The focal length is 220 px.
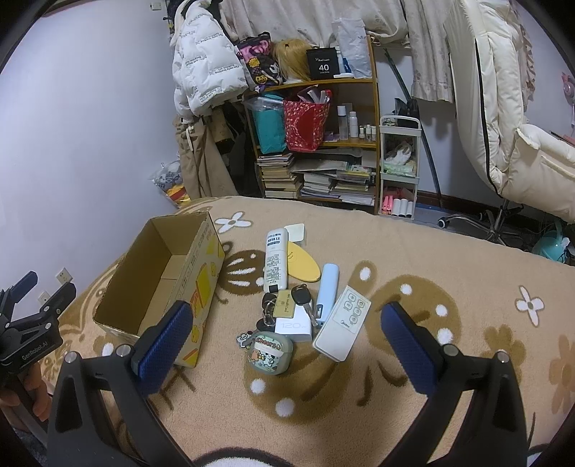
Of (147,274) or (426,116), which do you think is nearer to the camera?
(147,274)

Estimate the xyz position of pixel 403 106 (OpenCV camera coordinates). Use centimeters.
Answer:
(50.4, -57.2, 73.1)

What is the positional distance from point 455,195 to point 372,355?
1305 millimetres

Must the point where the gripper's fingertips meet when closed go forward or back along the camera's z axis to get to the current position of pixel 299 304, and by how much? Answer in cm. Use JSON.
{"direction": "forward", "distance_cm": 18.0}

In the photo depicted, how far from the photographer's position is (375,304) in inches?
12.23

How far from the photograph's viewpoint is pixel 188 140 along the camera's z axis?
1063 millimetres

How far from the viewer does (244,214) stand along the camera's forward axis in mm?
575

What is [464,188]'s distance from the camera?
1.00m

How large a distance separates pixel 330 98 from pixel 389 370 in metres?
1.01

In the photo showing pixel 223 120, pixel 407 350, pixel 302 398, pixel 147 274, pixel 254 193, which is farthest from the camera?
pixel 254 193

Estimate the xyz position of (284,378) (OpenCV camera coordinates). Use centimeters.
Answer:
(-0.3, 18.4, 25.0)

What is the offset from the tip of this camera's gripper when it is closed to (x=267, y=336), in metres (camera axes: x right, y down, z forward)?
(-0.025, 0.088, 0.136)

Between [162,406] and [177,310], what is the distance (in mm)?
278

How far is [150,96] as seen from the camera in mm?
1012

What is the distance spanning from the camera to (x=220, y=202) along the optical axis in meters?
0.66

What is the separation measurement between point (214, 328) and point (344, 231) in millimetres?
321

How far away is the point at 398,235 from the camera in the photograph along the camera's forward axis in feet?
1.38

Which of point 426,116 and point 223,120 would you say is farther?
point 223,120

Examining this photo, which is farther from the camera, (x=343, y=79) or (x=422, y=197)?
(x=422, y=197)

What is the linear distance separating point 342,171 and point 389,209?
322mm

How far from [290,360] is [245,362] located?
0.207ft

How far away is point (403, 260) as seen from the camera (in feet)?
1.20

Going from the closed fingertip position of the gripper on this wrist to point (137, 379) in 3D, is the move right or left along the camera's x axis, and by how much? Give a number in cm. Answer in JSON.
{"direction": "left", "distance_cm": 5.3}

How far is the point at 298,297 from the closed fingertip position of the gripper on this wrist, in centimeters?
19.3

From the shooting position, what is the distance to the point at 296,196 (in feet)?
4.13

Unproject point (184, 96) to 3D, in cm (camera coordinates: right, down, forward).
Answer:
(-49.9, -69.9, 83.5)

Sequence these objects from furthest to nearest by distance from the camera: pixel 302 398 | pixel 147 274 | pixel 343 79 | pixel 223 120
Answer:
pixel 223 120 > pixel 343 79 > pixel 147 274 > pixel 302 398
